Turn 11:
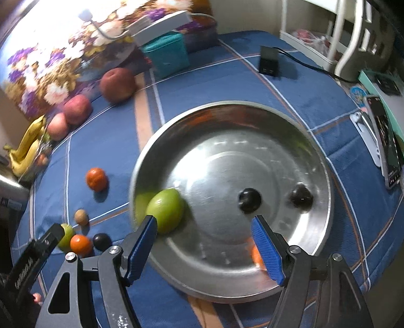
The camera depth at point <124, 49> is 273 mm.
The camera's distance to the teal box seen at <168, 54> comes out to 261 mm.
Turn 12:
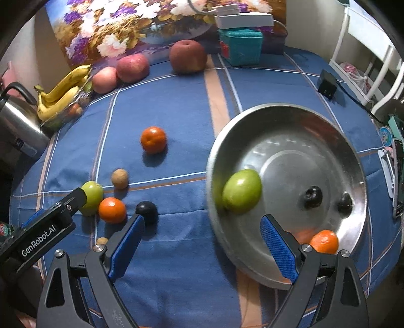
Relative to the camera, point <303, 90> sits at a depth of 232 mm.
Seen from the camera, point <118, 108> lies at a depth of 259 mm.
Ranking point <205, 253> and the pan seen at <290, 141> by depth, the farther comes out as the pan seen at <290, 141>.
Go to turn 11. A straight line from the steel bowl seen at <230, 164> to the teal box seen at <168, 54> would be 246 mm long.
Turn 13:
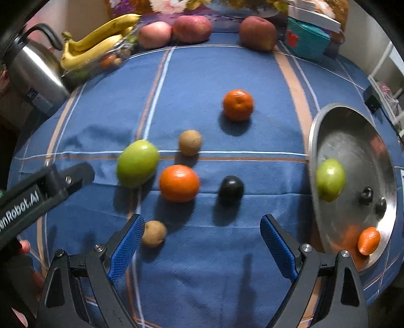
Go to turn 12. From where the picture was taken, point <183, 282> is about 147 mm away.
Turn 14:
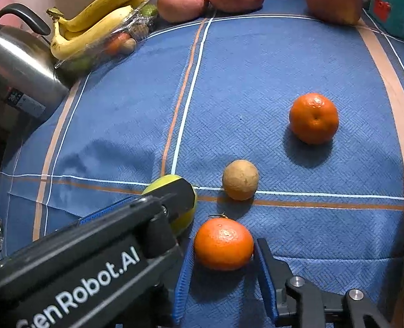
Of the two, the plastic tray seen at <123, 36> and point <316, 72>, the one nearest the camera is point <316, 72>.
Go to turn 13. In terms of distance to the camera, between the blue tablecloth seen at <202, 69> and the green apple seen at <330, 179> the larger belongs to the blue tablecloth.
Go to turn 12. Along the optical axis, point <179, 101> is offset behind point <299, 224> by 83 mm.
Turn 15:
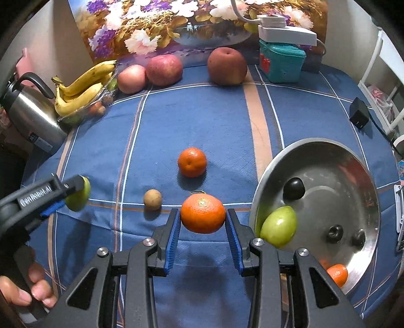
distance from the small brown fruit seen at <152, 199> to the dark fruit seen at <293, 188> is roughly 173 mm
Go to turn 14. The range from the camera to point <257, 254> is 101 mm.
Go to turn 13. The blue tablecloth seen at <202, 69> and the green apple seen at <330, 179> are 224 mm apart.
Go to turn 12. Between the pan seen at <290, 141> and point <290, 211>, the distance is 100 mm.
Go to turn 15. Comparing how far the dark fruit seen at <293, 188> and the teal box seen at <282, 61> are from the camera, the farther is the teal box.
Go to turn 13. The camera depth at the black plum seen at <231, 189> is 130 mm.
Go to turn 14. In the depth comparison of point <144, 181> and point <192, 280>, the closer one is point <192, 280>.
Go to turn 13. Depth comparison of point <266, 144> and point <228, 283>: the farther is point <266, 144>.
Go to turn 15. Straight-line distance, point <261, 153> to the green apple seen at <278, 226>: 103 mm.
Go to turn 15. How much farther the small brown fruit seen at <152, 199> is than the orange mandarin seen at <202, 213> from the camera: 76 mm.
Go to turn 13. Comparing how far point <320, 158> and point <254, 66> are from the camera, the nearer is point <320, 158>.
